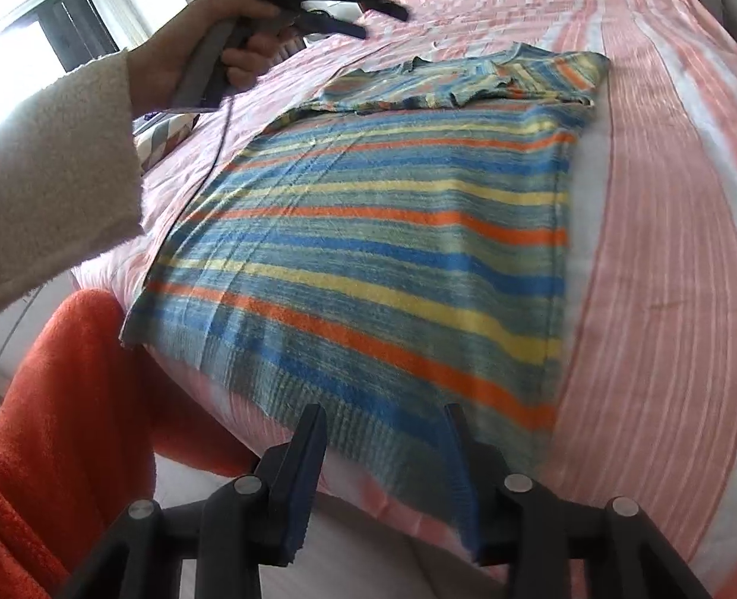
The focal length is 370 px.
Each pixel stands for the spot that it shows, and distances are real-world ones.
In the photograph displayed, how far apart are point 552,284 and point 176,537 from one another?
16.3cm

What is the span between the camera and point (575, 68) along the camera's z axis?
305mm

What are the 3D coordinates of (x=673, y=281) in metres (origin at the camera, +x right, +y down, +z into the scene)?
(0.135, -0.010, 0.121)

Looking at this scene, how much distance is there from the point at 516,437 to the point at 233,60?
1.048 feet

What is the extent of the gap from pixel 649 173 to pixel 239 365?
0.283 metres

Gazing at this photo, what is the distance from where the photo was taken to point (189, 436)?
43.7 centimetres

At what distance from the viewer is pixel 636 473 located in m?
0.094

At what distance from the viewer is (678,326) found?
109 mm

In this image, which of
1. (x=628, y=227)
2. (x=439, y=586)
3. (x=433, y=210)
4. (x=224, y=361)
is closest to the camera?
(x=628, y=227)

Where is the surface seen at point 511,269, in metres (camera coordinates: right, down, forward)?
(0.066, -0.014, 0.160)

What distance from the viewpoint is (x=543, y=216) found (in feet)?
0.551

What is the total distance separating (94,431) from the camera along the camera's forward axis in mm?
259

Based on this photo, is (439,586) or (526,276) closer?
(526,276)

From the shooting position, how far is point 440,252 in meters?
0.180

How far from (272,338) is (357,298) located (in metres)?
0.057

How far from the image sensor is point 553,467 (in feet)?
0.371

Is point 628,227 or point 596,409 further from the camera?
point 628,227

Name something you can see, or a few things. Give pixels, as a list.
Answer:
- bed (701, 209)
